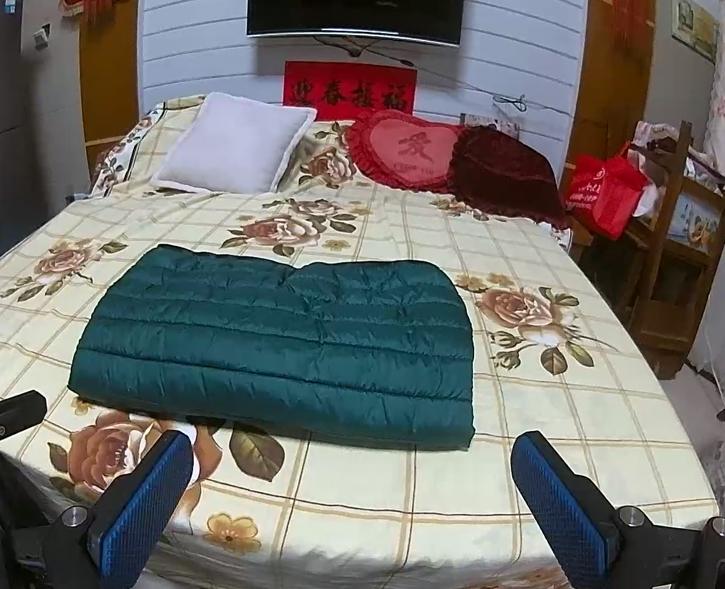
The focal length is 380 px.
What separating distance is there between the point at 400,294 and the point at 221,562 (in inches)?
14.59

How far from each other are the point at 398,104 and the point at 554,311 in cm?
101.8

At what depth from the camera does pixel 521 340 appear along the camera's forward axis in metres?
0.531

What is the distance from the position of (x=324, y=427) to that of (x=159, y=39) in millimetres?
1601

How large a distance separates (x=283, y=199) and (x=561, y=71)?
1171 millimetres

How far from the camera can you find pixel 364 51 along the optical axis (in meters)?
1.180

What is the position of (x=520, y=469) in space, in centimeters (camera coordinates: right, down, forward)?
(5.0, 5.3, 10.1)

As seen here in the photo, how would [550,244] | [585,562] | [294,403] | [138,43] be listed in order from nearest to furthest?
[585,562] < [294,403] < [550,244] < [138,43]

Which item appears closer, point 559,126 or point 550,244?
point 550,244

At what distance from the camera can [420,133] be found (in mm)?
1258

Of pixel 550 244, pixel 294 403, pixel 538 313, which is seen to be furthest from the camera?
pixel 550 244

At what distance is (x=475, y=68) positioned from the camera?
1183mm

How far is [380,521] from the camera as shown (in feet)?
0.942

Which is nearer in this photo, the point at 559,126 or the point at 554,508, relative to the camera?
the point at 554,508

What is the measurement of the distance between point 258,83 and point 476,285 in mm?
1151

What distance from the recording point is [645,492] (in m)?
0.304

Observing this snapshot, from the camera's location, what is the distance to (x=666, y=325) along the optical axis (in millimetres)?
1049

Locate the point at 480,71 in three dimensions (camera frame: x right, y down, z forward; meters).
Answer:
(0.442, -0.835, 1.189)

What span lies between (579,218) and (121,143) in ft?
5.406

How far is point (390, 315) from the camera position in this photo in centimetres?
42.1

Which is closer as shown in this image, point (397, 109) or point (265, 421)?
point (265, 421)

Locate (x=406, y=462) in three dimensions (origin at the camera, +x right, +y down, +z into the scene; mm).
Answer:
(44, 163, 344)

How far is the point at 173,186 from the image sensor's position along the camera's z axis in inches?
39.80
